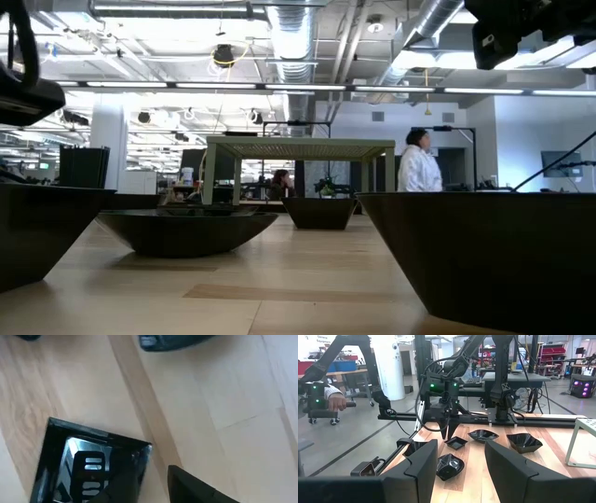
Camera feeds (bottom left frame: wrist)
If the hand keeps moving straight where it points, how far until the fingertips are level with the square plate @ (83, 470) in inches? 0.5
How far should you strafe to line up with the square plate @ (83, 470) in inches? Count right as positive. -1.7
